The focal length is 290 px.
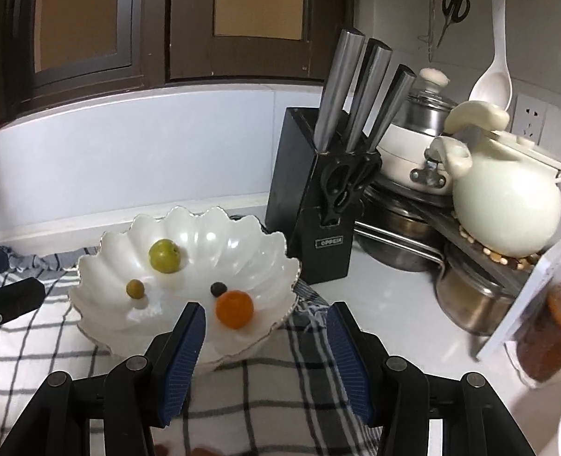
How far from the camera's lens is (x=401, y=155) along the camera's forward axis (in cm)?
39.0

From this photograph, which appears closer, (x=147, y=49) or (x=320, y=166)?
(x=320, y=166)

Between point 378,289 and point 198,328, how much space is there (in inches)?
13.97

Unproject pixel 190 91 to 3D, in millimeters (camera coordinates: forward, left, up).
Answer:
(398, 139, 216)

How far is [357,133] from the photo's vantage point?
0.940 feet

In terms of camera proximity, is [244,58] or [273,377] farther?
[244,58]

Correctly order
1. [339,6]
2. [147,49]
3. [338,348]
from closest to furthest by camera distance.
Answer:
[338,348], [147,49], [339,6]

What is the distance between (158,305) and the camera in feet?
1.12

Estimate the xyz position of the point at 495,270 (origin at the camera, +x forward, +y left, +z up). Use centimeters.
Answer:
(25.4, -24.4, -4.6)

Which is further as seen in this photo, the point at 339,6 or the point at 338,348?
the point at 339,6

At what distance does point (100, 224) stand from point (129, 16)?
409 mm

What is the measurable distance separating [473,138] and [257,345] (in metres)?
0.34

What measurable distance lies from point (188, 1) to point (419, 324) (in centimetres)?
62.1

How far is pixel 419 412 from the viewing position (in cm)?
5.5

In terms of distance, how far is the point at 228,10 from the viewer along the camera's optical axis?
396 millimetres

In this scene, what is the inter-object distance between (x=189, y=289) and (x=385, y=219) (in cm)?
30.7

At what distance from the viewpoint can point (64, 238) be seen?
0.41m

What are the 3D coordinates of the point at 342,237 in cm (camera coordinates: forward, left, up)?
(38.9, -8.5, -1.2)

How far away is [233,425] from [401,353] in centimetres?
21.4

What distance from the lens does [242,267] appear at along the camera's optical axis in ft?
1.32

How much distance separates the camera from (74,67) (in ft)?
1.29

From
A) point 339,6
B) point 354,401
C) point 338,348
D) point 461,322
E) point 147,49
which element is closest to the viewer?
point 354,401

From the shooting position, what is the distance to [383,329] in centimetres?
34.2
